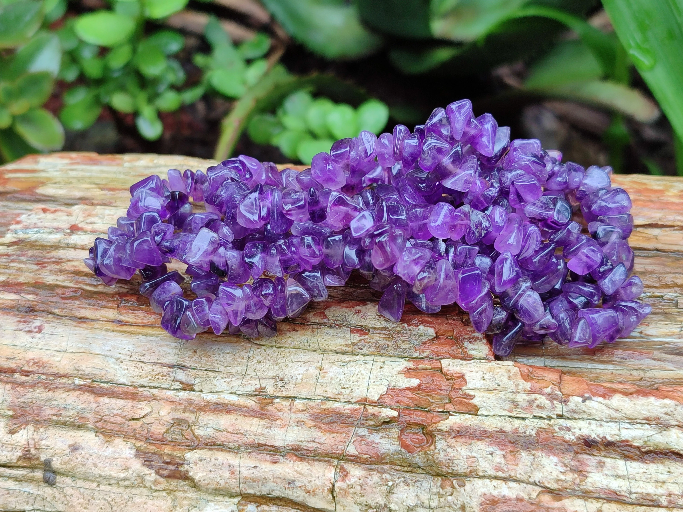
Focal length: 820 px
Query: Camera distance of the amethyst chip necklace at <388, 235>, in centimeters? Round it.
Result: The depth is 20 cm.
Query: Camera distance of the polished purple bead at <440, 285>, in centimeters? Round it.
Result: The depth is 20 cm.
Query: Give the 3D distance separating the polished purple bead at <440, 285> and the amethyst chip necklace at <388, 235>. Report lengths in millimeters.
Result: My estimate is 17 mm.
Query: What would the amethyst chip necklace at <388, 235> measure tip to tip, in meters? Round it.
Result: Estimated 0.13 m.
